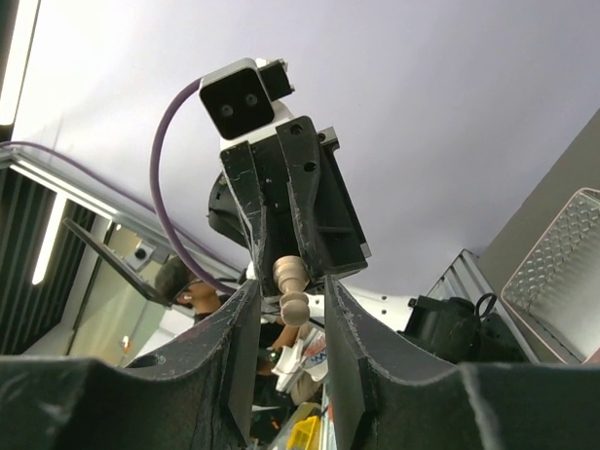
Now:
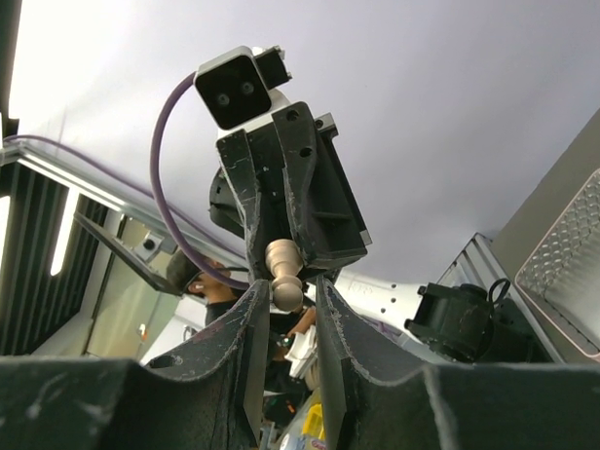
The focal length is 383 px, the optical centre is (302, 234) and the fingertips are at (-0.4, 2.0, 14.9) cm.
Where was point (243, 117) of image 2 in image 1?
[246, 128]
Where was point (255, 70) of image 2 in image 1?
[259, 82]
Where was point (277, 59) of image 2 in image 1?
[280, 72]
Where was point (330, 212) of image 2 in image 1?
[333, 227]
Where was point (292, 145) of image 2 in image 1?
[296, 159]
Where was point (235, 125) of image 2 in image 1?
[238, 135]
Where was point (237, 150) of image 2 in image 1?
[241, 162]
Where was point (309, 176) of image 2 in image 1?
[313, 192]
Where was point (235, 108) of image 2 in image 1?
[238, 119]
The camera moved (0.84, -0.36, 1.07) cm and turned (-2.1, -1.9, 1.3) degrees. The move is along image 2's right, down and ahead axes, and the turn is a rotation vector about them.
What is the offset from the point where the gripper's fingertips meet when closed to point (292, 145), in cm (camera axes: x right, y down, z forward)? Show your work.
In image 1: (296, 159)
Lens distortion: small
Corrected for the turn = (296, 159) rotated by (2.1, 1.9, -1.3) degrees = (307, 144)
Disparity in x = 307 - 292 = 15 px
Pixels from centre = 307 - 302 = 5 px
Depth = (focal length * move right - pixels from centre * move ahead) / disparity = (383 * 0.84 - 5 * 1.07) / 15 = (321.72 - 5.35) / 15 = 316.37 / 15 = 21.1 cm
Right of the camera = (x - centre x) * depth / focal length = (292 - 302) * 21.1 / 383 = -0.6 cm
Down from the camera = (y - centre y) * depth / focal length = (145 - 234) * 21.1 / 383 = -4.9 cm
Offset = (right, down, depth) - fingertips = (-0.6, -4.9, 21.1) - (-0.4, 2.0, 14.9) = (-0.2, -6.9, 6.2) cm
Between the fingers? no
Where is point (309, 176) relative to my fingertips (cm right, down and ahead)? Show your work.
In image 1: (313, 192)
Lens distortion: small
Corrected for the turn = (313, 192) rotated by (2.1, 1.9, -1.3) degrees = (325, 177)
Disparity in x = 325 - 309 = 16 px
Pixels from centre = 325 - 302 = 23 px
Depth = (focal length * move right - pixels from centre * move ahead) / disparity = (383 * 0.84 - 23 * 1.07) / 16 = (321.72 - 24.61) / 16 = 297.11 / 16 = 18.6 cm
Right of the camera = (x - centre x) * depth / focal length = (309 - 302) * 18.6 / 383 = 0.3 cm
Down from the camera = (y - centre y) * depth / focal length = (176 - 234) * 18.6 / 383 = -2.8 cm
Offset = (right, down, depth) - fingertips = (0.3, -2.8, 18.6) - (-0.4, 2.0, 14.9) = (0.7, -4.8, 3.7) cm
Between the fingers? no
